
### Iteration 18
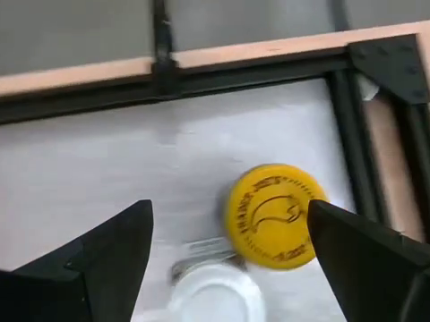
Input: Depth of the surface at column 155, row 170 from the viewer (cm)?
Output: 24.5cm.

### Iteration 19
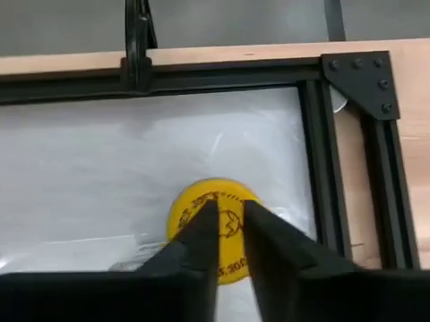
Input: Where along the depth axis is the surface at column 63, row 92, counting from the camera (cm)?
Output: 23.3cm.

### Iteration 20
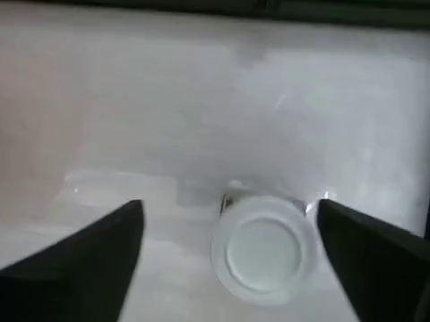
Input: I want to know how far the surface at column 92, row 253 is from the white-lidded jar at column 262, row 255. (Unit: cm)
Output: 8.2cm.
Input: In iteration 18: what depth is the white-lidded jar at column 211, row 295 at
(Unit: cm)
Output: 23.3cm.
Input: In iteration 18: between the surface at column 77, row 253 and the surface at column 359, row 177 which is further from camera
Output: The surface at column 359, row 177.
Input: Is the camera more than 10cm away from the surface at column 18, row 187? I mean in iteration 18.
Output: Yes.
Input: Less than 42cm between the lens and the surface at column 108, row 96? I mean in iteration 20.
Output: Yes.
